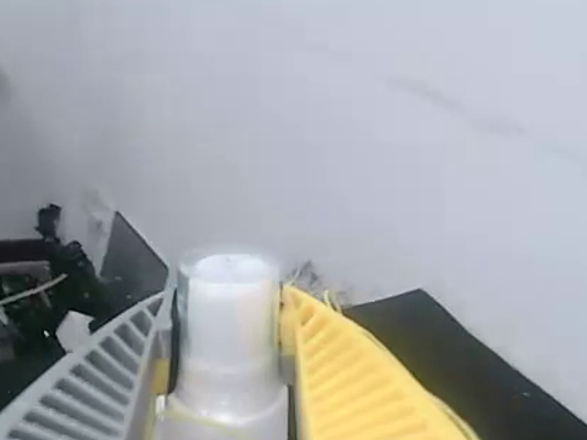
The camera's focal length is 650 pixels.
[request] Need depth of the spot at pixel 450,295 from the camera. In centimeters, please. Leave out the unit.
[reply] 64.5
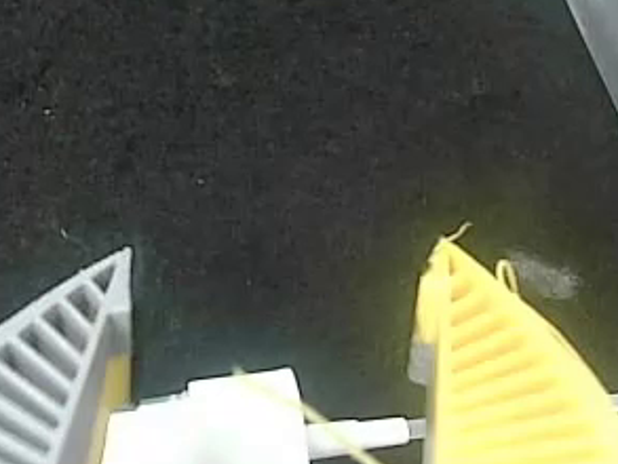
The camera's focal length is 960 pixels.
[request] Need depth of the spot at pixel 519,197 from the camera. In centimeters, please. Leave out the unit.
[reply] 18.6
